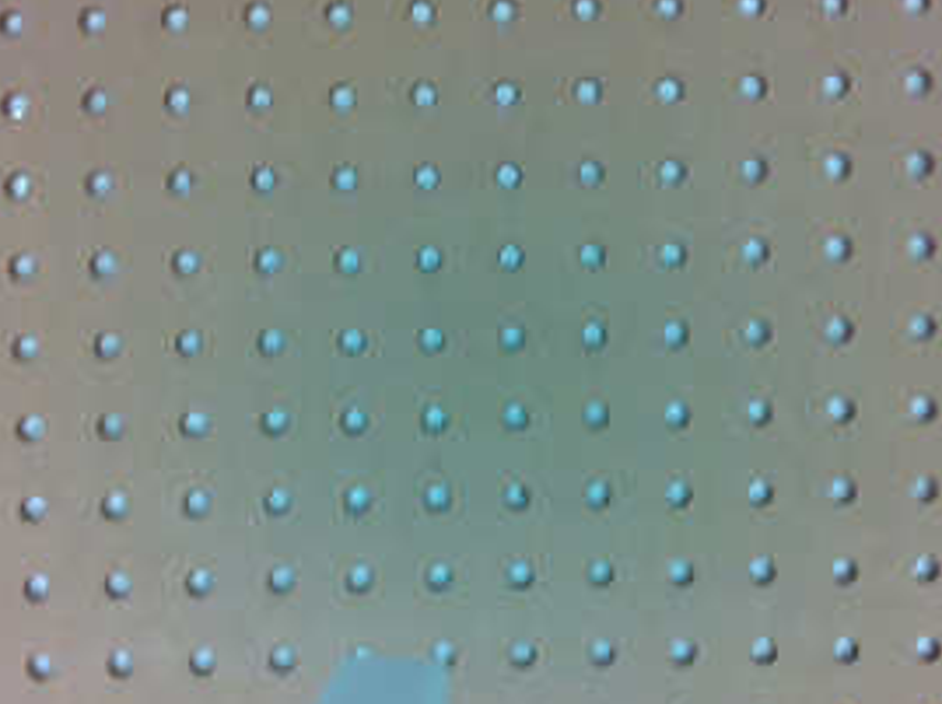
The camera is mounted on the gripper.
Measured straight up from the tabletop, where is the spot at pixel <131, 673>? It's 0mm up.
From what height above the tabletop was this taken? It's 336mm up.
